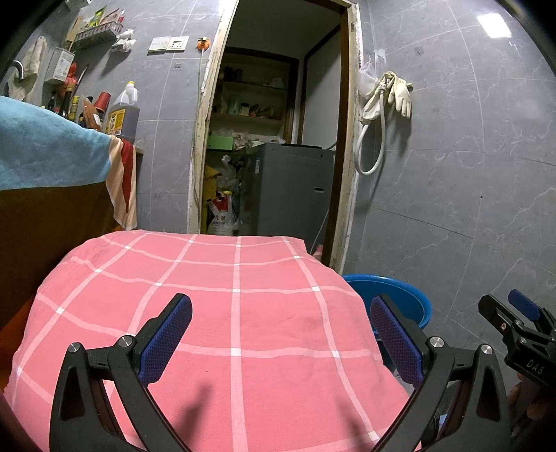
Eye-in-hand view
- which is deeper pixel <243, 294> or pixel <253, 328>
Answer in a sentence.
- Between pixel <253, 328> and pixel <243, 294>, the one that lies farther from the camera is pixel <243, 294>.
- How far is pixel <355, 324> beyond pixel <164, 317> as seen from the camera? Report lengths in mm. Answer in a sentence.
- The camera's distance to pixel <355, 324> is greater than its distance to pixel <164, 317> by 155 mm.
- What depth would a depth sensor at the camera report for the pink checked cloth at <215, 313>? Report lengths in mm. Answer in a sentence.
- In camera coordinates, the pink checked cloth at <215, 313> has a depth of 211 mm.
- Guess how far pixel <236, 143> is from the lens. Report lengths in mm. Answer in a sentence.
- Measured from the camera, pixel <236, 143> is 1855 mm away.
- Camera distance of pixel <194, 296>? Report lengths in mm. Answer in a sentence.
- From the viewpoint of this photo, pixel <194, 296> is 233 mm away.
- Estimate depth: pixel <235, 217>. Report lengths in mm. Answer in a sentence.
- Looking through the camera, pixel <235, 217> is about 1798 mm away.
